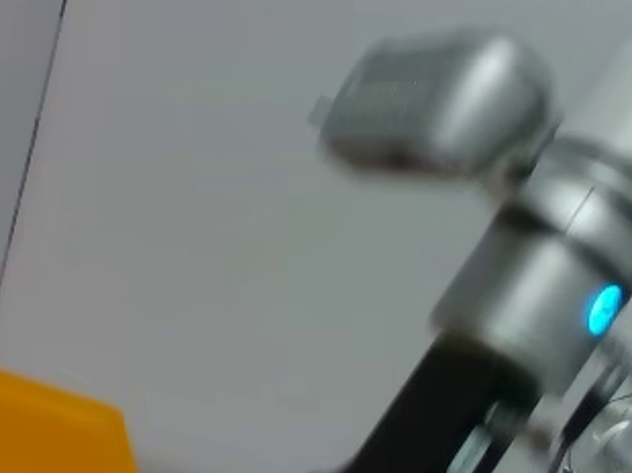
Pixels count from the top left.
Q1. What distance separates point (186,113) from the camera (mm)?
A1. 818mm.

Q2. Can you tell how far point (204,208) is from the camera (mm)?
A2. 819mm.

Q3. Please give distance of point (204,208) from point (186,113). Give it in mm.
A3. 64mm.

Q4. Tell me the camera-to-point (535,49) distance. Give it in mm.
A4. 780mm.

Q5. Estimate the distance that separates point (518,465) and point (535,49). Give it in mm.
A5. 262mm.

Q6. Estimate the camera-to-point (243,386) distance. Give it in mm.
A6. 821mm.

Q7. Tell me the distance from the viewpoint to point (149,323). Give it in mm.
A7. 830mm.

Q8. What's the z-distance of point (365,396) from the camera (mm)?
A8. 806mm.

